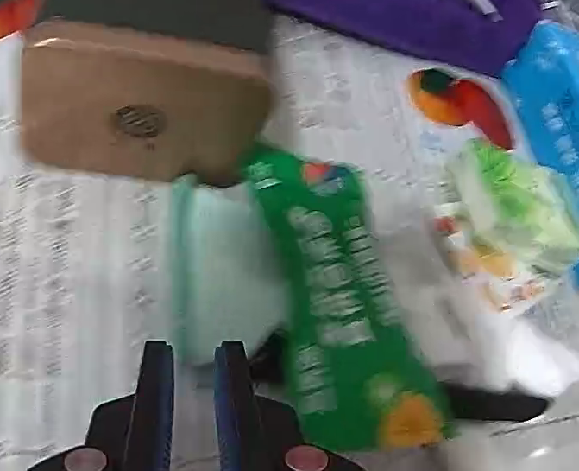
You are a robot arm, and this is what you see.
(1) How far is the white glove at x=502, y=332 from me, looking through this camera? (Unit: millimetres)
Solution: 212
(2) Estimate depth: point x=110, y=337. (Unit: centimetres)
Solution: 16
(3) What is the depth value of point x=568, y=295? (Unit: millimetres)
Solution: 264
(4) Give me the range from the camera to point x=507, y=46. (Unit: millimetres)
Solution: 308
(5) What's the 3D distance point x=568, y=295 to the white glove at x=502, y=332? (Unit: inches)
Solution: 3
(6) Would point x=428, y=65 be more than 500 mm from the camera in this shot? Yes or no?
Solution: no
